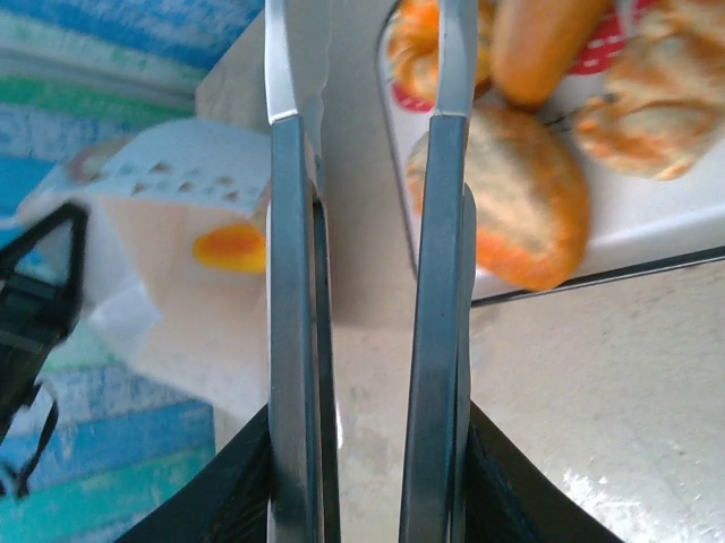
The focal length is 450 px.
Operator: From this vantage point, how far off is point (453, 190)?
A) 8.2 cm
B) 3.9 cm
Robot: A
Operator: how much further is point (44, 498) than point (691, 356) from the cam
A) 73.1 cm
B) 11.8 cm
C) 39.8 cm
D) 21.7 cm
Robot: C
Operator: From this vantage point, how far off is point (711, 223)?
A) 22.3 cm
B) 40.5 cm
Robot: A
Operator: what depth is point (126, 106) at
A) 114.7 cm
B) 173.0 cm
C) 50.4 cm
D) 76.0 cm
Robot: D
Operator: Determine the distance from point (424, 405) to point (691, 356).
A) 45.8 cm
B) 22.8 cm
Robot: B
Operator: Now find how far point (711, 223) is from point (44, 498).
A) 83.3 cm
B) 22.2 cm
C) 34.5 cm
D) 53.6 cm
Robot: A
Operator: From this vantage point, how far off is point (424, 405)?
A) 7.7 cm
B) 11.4 cm
Robot: A
Operator: Find the distance between point (199, 45) and the camera.
A) 34.6 cm
B) 68.9 cm
Robot: B
